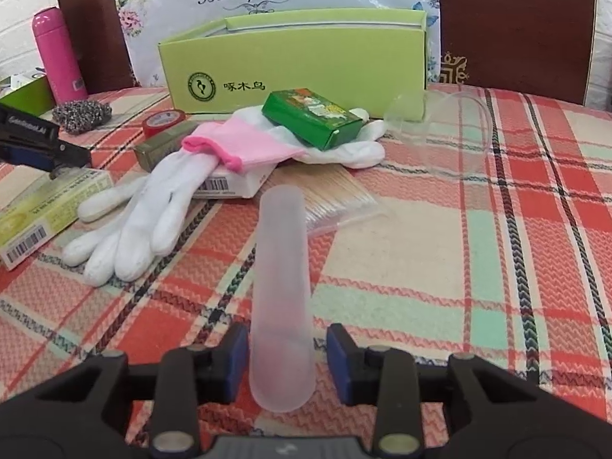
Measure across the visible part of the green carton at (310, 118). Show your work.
Real span ≈ 7.3 cm
Opposite edges: (269, 94), (350, 141)
Apparent span = √((350 - 269)² + (141 - 94)²) = 94 px
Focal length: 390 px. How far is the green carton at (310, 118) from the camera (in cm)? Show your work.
Distance = focal length · real span / apparent span = 390 · 7.3 / 94 = 30.3 cm
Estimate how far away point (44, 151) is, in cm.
25.8
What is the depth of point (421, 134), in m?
0.317
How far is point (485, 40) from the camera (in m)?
0.382
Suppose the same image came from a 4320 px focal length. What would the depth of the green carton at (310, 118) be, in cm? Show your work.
Distance = focal length · real span / apparent span = 4320 · 7.3 / 94 = 335.5 cm
